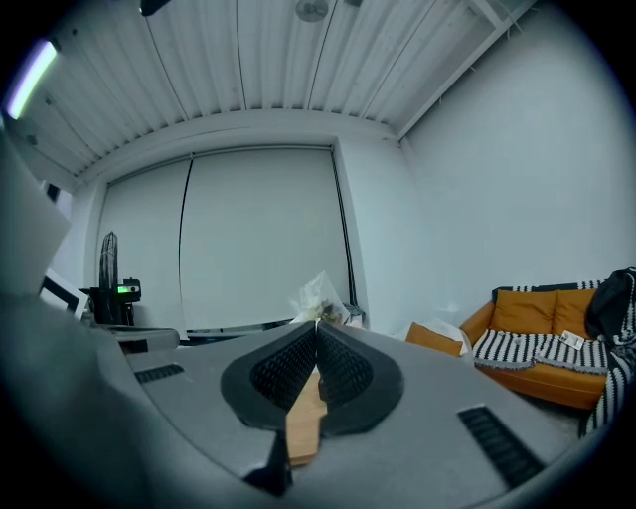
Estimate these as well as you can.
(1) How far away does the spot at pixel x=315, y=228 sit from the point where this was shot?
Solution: Approximately 135.1 centimetres
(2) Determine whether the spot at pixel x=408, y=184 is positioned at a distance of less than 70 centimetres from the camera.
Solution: Nope
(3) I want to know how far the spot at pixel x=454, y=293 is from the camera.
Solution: Approximately 112.6 centimetres
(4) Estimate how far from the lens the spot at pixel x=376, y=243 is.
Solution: Approximately 123.9 centimetres
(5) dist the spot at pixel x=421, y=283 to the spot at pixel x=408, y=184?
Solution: Approximately 105.9 centimetres
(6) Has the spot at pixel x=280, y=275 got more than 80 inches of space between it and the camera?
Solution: Nope
